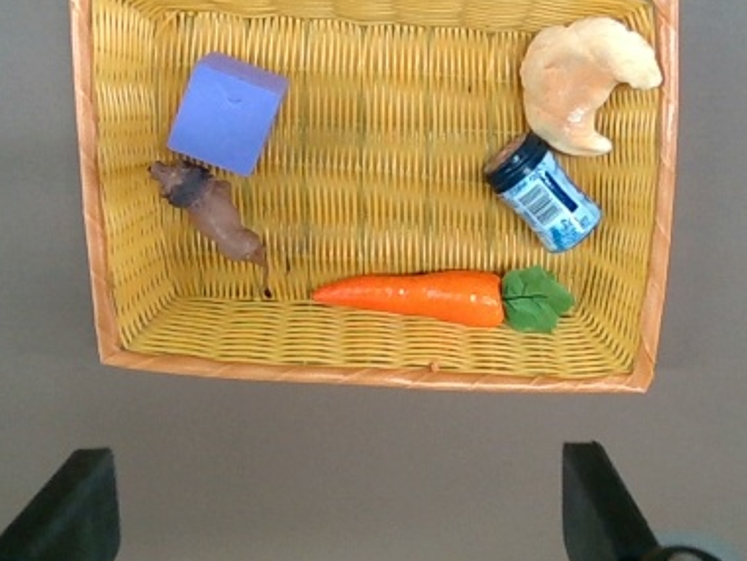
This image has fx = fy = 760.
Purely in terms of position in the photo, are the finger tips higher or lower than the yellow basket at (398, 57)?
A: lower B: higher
A
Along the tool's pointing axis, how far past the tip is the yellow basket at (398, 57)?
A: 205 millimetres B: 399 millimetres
B
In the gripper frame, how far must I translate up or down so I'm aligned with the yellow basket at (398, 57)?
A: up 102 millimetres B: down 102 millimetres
A
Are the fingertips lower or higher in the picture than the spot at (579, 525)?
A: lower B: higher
B
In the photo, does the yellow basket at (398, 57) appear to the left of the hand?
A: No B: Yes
A
